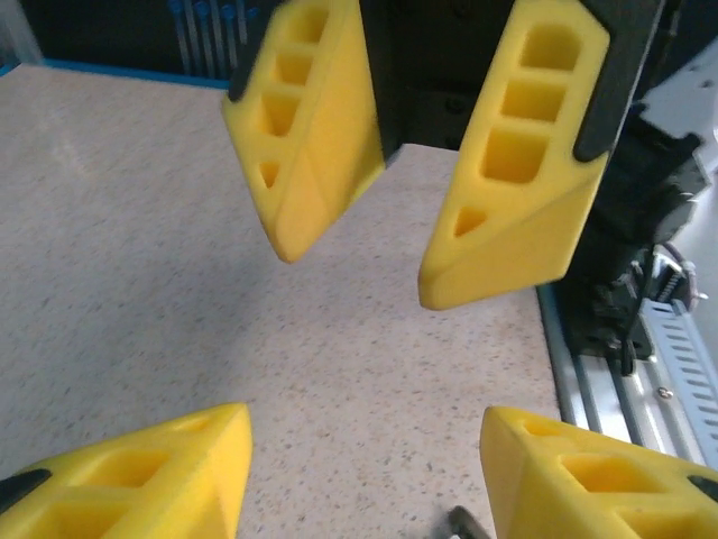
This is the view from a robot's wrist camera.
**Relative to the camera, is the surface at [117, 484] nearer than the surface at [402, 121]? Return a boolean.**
true

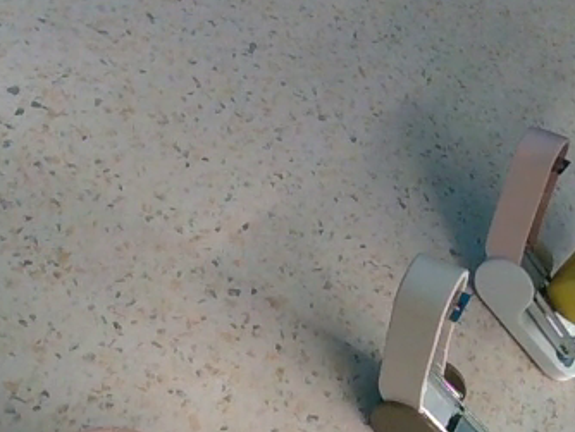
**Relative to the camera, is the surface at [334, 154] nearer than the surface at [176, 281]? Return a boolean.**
false

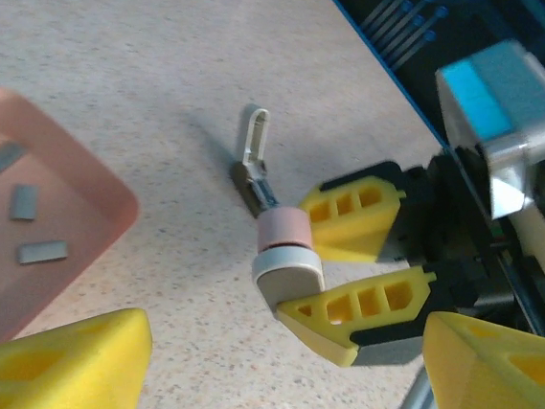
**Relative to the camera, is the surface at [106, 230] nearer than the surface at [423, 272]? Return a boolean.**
false

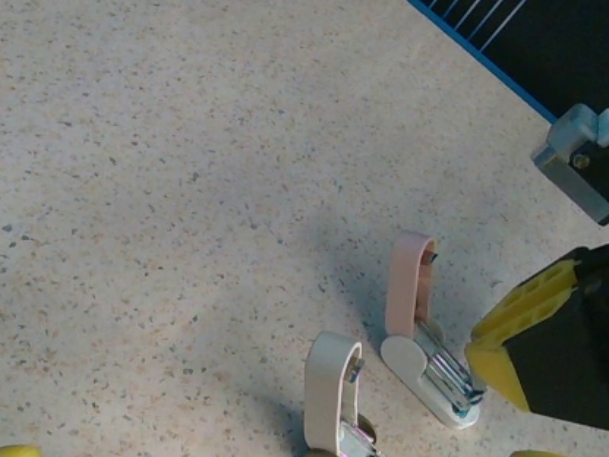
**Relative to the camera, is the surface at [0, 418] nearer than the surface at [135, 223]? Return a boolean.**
true

